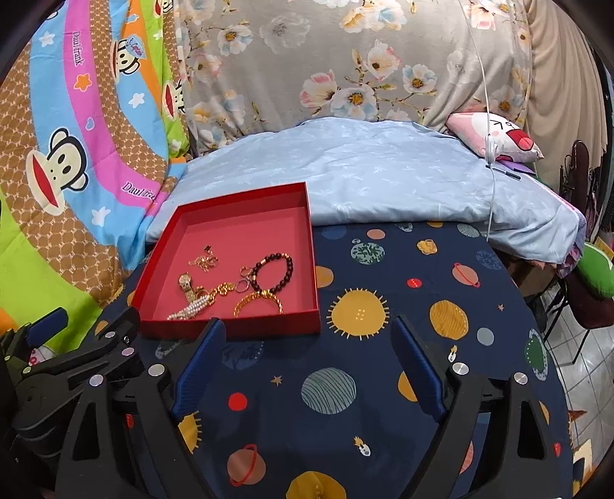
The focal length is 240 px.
1. Please tell me whether the surface at <208, 142> or the planet-print cloth @ <384, 415> is farther from the camera.
surface at <208, 142>
2. Please tell me whether the surface at <202, 122> or the surface at <132, 221> is farther from the camera.
surface at <202, 122>
3. Please tell me whether the surface at <160, 119> or the surface at <383, 172> is farther from the camera.
surface at <160, 119>
4. Please tell me whether the surface at <479, 150> or the surface at <368, 198> is farther from the camera.
surface at <479, 150>
5. How far is the planet-print cloth @ <384, 415> from the surface at <383, 172>? (Unit: inches) Digits only.
20.2
6. Quick check: how far is the surface at <202, 122> from the surface at <479, 150>? (Unit: inches) Digits only.
48.9
7. Report the point-to-point distance between the surface at <132, 221> and the surface at <368, 198>. (Unit: inches) Digits only.
19.8
8. Say how far the surface at <160, 119> is from the surface at <208, 142>. (Unit: inches) Digits only.
16.9
